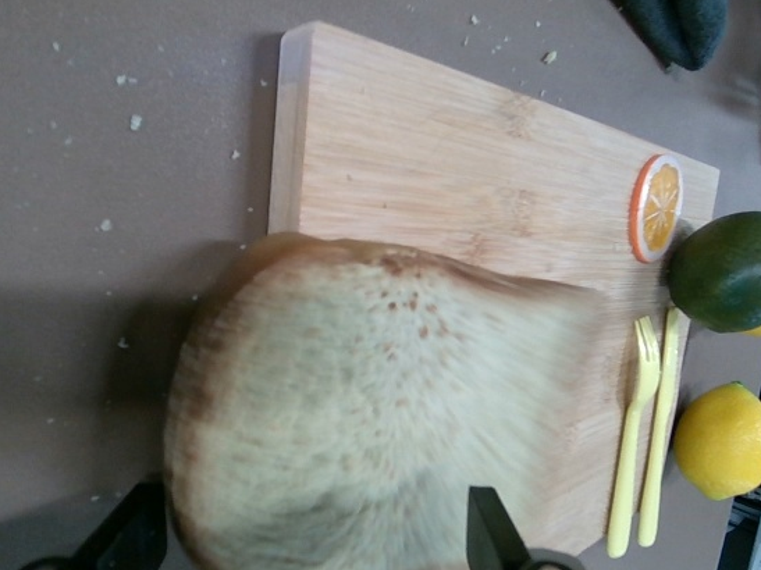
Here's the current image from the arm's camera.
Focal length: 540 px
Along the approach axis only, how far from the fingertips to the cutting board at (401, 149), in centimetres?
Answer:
2.1 cm
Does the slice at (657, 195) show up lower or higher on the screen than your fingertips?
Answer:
higher
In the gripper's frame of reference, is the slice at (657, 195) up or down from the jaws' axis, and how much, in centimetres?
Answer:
up 10.4 cm
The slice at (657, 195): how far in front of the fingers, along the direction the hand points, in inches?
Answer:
5.3 in
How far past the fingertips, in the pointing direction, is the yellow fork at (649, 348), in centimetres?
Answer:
14.2 cm
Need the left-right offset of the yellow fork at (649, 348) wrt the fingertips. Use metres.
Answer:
right 0.178 m
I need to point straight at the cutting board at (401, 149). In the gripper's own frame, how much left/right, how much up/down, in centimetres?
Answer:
right 2.5 cm and up 10.8 cm
